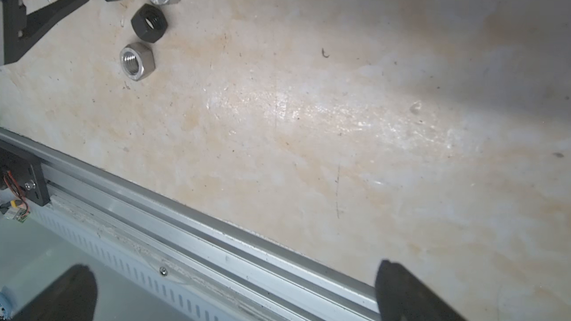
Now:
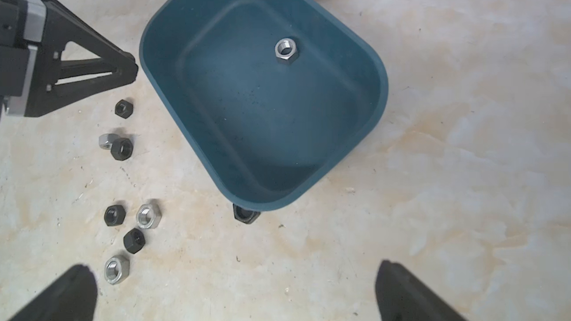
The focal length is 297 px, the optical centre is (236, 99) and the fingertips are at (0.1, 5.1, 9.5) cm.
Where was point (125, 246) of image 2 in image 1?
[137, 33]
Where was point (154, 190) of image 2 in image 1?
out of view
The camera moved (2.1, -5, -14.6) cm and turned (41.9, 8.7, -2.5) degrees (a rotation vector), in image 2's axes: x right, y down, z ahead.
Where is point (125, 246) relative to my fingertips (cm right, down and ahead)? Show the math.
Same point in image 1: (137, 33)
Lens distortion: small
Without the rotation = (137, 33) rotated by (-41.9, -8.7, 2.5) degrees = (65, 263)
Shift in x = 65 - 125 = -60 px
Pixels from centre = 65 - 236 = -171 px
Depth = (focal length * move right - pixels from centre * move ahead) / shift = (297 * 2.1 - (-171) * (-14.6)) / (-60) = (623.7 - 2496.6) / (-60) = -1872.9 / (-60) = 31.2 cm
Right of the camera ≈ -11.7 cm
Down from the camera ≈ 14.3 cm
Offset = (right, down, depth) - fingertips = (-11.7, 14.3, 31.2) - (0.1, 5.1, 9.5) = (-11.8, 9.2, 21.7) cm
Between the fingers? no
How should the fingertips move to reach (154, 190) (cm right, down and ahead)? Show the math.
Same point in image 1: out of view, so can't triangulate
Estimated depth ≈ 33.5 cm
Right of the camera ≈ -9.2 cm
Down from the camera ≈ 9.5 cm
Offset = (right, down, depth) - fingertips = (-9.2, 9.5, 33.5) - (0.1, 5.1, 9.5) = (-9.3, 4.4, 24.0) cm
Between the fingers? no
